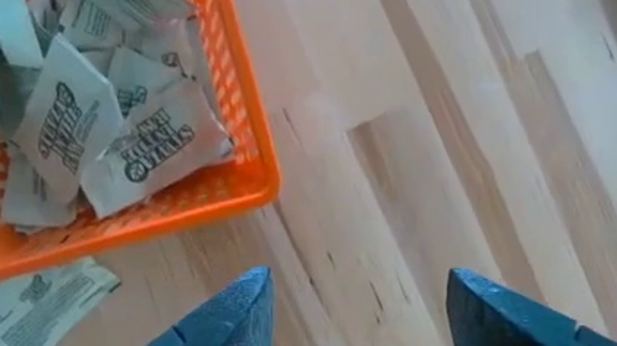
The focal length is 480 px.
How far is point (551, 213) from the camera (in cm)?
24.9
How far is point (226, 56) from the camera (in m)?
0.171
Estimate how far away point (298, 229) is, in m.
0.223
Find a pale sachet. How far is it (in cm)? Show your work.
Location: (71, 123)
Endpoints: (29, 98), (102, 149)
Apparent span = sqrt((102 - 29)**2 + (149 - 98)**2) = 89 px
Physical span ~ 3.3 cm
Depth = focal length * physical span / apparent span = 480 * 3.3 / 89 = 17.8 cm
